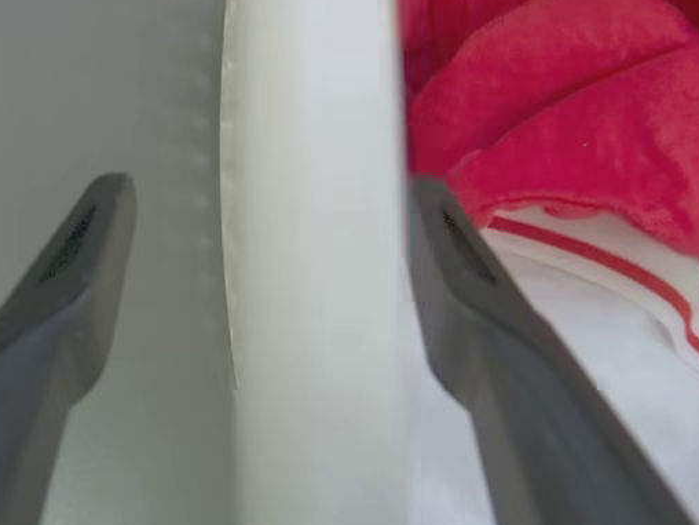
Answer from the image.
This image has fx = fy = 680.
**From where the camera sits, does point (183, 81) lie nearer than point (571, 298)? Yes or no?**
no

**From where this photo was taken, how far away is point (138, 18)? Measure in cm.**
18.0

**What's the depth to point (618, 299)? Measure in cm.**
15.9

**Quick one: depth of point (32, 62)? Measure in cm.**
17.2

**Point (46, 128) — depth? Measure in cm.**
17.7

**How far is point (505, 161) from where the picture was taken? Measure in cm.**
14.6

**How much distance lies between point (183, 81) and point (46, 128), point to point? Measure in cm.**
4.2

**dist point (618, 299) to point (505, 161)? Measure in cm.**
4.1

